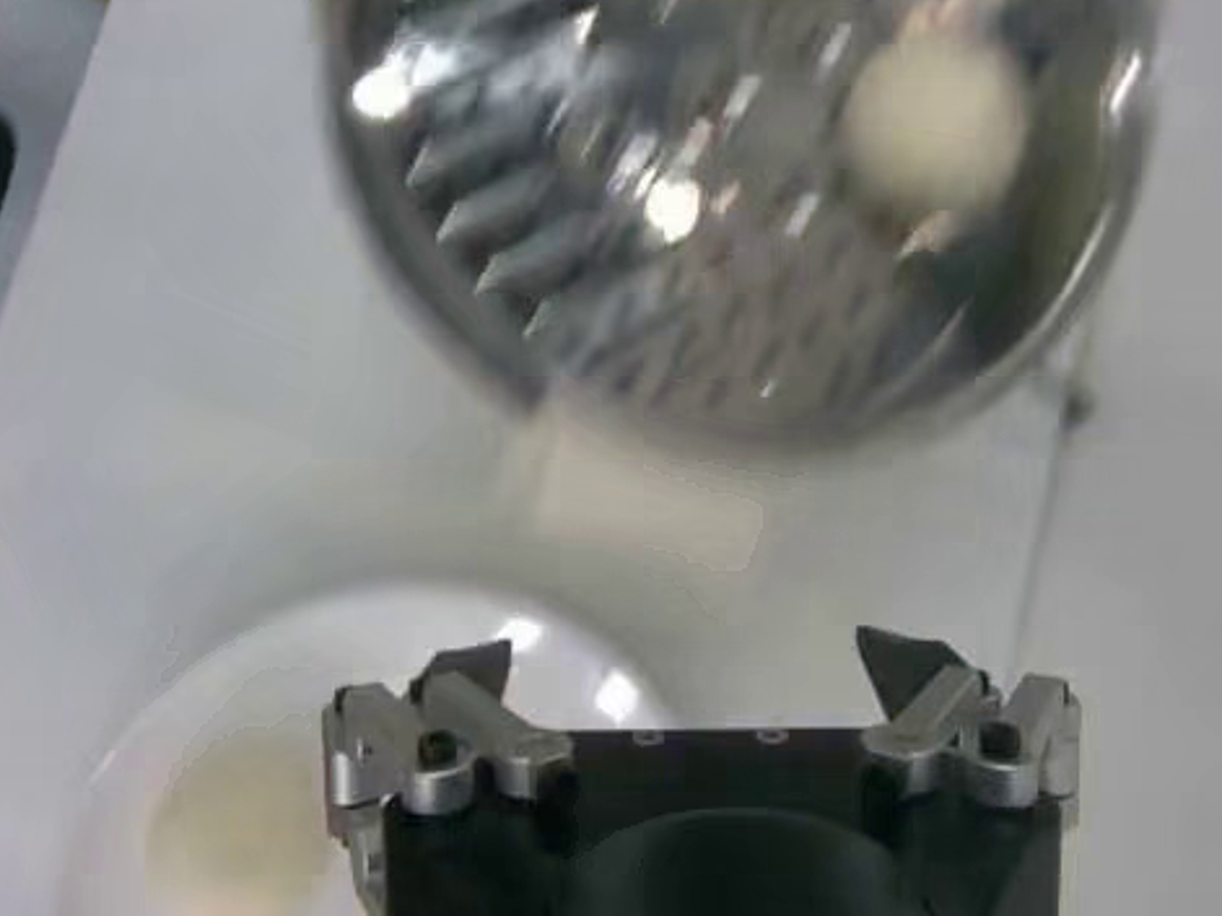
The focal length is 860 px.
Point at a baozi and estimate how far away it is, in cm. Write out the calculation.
Pixel: (935, 120)
Edge pixels: (839, 121), (1026, 121)
Size in pixels = 1026 - 839 = 187 px
Physical size ~ 7.2 cm
Depth = focal length * physical size / size in pixels = 860 * 7.2 / 187 = 33.1 cm
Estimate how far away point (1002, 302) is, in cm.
33.9
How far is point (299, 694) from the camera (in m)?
0.42
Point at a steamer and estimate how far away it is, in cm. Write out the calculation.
Pixel: (595, 299)
Edge pixels: (359, 206), (1132, 206)
Size in pixels = 1132 - 359 = 773 px
Physical size ~ 28.2 cm
Depth = focal length * physical size / size in pixels = 860 * 28.2 / 773 = 31.4 cm
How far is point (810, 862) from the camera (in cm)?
12.8
